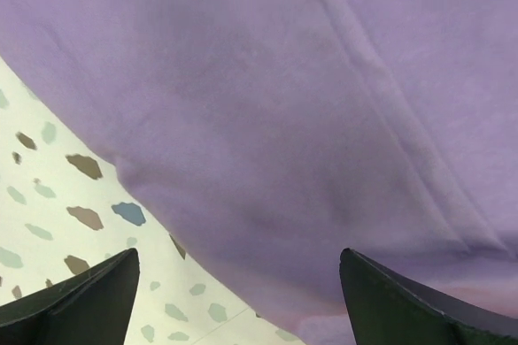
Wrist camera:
**Is the arm lined up on the hem at (421,164), give or take 0.034m? Return a boolean.**
false

**Still short of the hem at (421,164) after the jaws advance 0.06m straight ahead? Return a boolean.**
false

